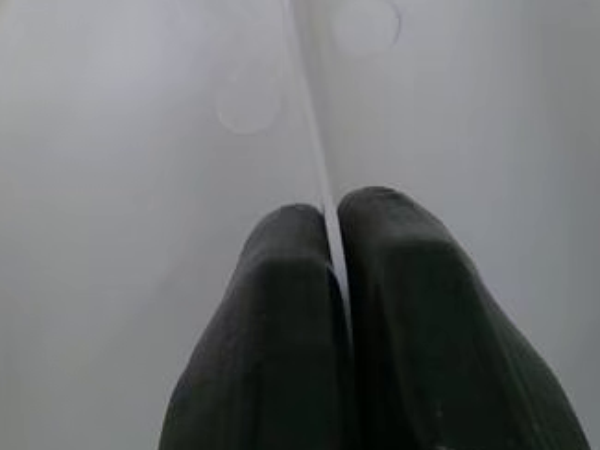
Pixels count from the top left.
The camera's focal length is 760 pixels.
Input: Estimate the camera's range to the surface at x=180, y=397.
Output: 2.7 inches
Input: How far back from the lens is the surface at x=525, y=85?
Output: 5.1 inches
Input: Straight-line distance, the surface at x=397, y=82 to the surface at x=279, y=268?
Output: 3.4 inches
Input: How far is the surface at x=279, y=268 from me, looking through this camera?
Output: 2.8 inches
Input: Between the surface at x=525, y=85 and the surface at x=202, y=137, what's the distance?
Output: 2.4 inches
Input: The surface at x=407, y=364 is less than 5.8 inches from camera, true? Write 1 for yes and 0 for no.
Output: 1
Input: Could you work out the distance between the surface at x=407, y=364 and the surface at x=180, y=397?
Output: 0.8 inches
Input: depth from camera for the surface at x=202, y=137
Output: 5.9 inches
